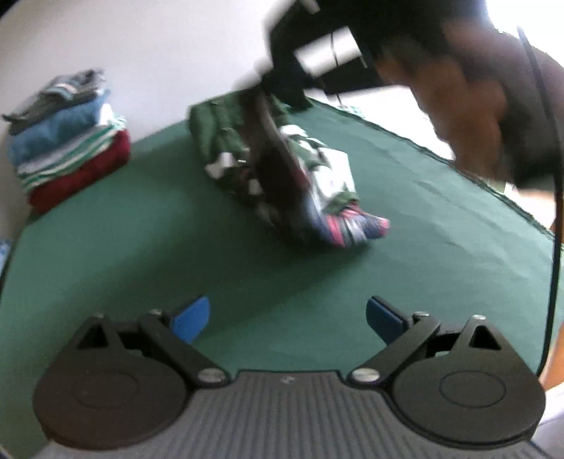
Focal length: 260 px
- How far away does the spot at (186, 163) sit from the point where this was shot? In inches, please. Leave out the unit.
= 16.2
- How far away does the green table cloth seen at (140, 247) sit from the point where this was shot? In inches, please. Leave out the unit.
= 10.8
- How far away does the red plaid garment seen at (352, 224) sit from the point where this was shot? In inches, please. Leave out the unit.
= 9.1
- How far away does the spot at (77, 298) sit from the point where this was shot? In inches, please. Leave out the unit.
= 8.9
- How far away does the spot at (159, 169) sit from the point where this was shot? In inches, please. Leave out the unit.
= 16.3
